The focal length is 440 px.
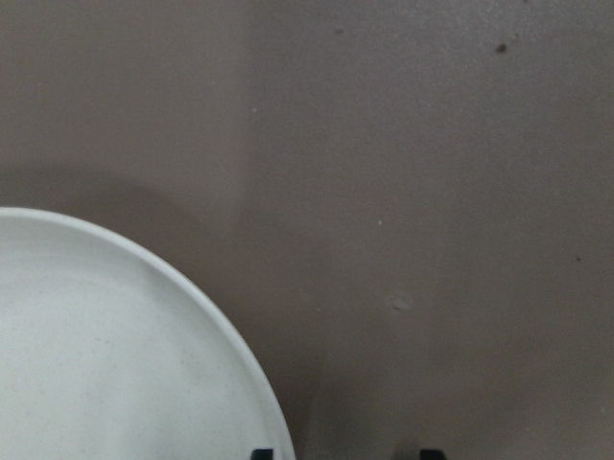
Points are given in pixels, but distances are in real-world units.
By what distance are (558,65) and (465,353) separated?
0.102 metres

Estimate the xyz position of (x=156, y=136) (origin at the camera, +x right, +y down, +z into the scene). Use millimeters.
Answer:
(-56, -34, 165)

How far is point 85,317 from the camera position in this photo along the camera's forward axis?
16.8cm

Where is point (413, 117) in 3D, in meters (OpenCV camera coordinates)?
(0.036, -0.038, 0.152)

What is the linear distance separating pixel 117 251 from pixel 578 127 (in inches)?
6.49

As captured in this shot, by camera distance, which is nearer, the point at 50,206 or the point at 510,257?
the point at 510,257

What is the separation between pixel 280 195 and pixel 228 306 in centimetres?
4.6

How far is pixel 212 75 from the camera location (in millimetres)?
160

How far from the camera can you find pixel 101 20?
0.534ft

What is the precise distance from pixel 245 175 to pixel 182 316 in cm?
5.7

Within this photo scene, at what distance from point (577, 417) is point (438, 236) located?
80 millimetres

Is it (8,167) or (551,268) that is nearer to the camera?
(551,268)

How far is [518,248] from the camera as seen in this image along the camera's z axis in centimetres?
15.2

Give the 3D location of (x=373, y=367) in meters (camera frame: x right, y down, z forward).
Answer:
(0.024, 0.051, 0.163)

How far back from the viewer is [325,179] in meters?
0.158

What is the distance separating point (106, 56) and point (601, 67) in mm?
171

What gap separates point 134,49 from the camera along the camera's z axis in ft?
0.532

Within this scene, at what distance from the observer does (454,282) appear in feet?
0.511

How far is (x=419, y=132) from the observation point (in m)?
0.152

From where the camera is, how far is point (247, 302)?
16.6 centimetres
